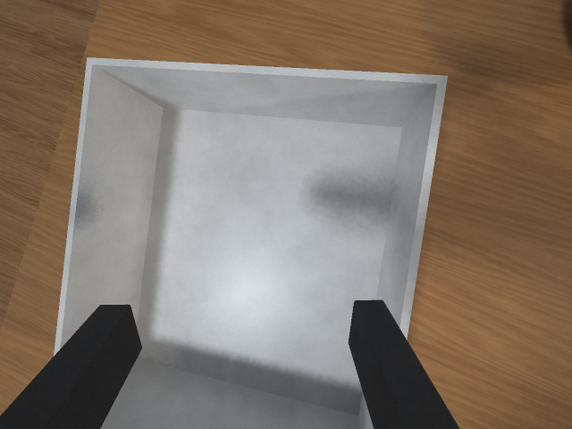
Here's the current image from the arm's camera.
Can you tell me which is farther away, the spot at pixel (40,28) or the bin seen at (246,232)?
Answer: Farther: the spot at pixel (40,28)
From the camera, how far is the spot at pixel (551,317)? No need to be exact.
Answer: I'd estimate 20 cm.
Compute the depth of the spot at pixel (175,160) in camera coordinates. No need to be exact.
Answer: Looks like 25 cm.
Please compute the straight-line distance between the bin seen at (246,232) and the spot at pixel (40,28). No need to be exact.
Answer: My estimate is 167 cm.
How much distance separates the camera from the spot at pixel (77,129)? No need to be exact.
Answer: Somewhere near 27 cm.
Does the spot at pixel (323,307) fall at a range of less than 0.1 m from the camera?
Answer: no
